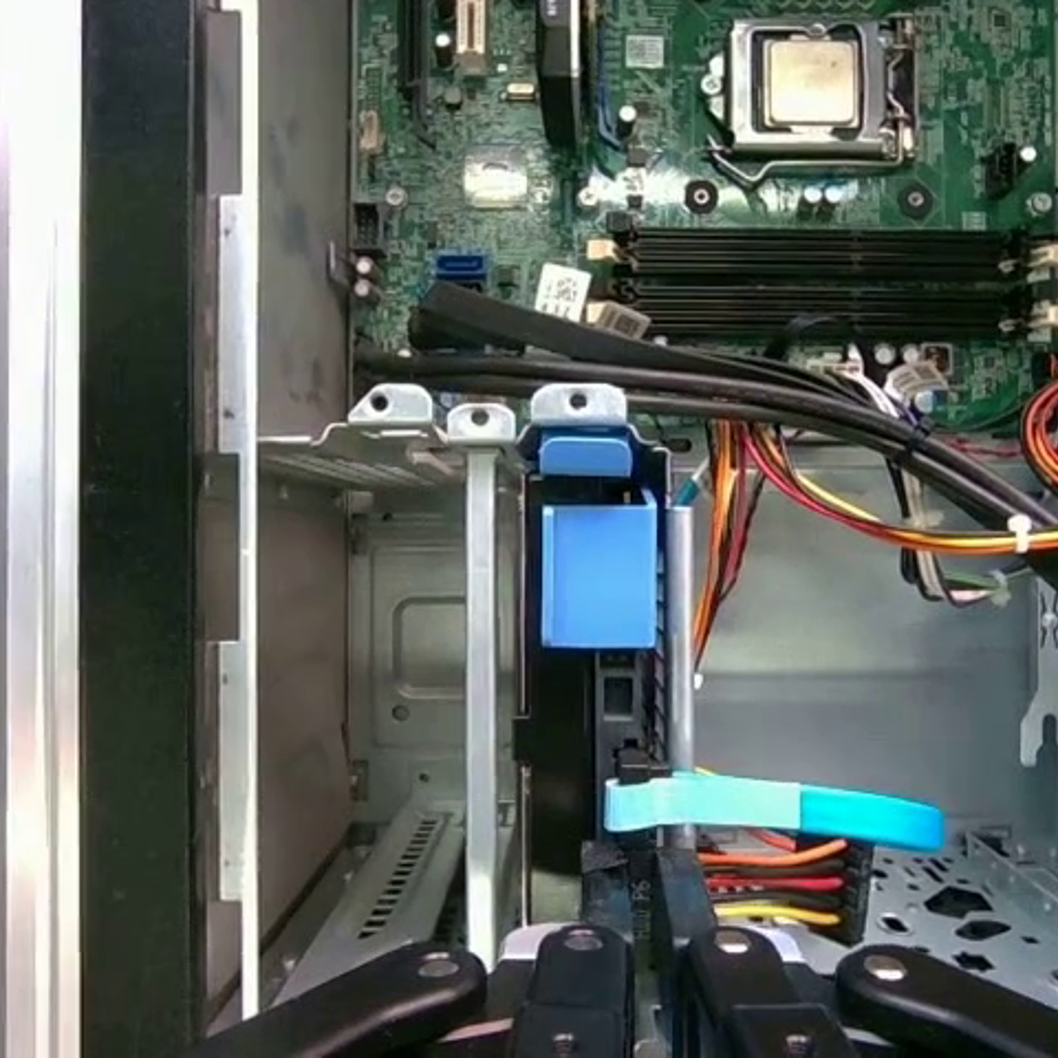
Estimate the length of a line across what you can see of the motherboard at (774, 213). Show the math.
Physical size ≈ 24.3 cm
Opposite edges: (353, 213), (1056, 213)
Size in pixels = 1056 − 353 = 703 px
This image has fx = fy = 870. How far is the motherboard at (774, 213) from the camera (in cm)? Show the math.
Distance from the camera = focal length × physical size / size in pixels = 870 × 24.3 / 703 = 30.1 cm
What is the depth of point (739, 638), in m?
0.315
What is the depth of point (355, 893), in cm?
22.9
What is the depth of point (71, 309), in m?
0.311
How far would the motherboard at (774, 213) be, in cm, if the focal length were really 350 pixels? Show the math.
Distance from the camera = focal length × physical size / size in pixels = 350 × 24.3 / 703 = 12.1 cm
